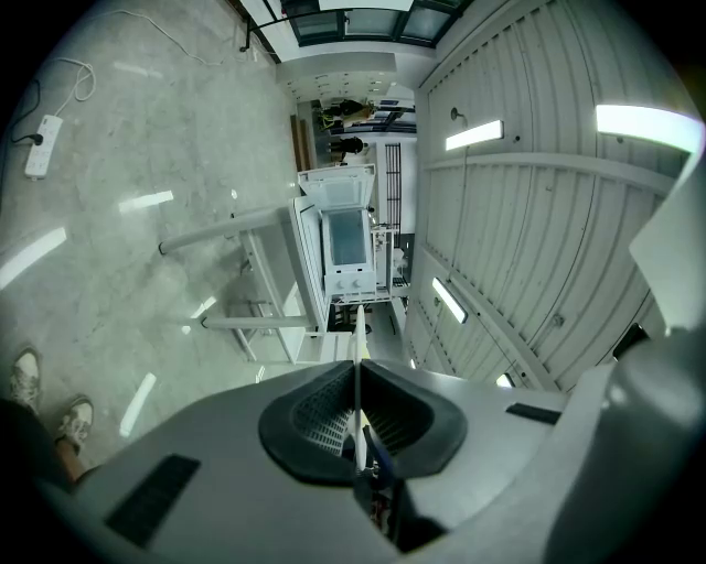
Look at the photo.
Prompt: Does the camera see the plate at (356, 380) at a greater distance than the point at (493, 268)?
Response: no

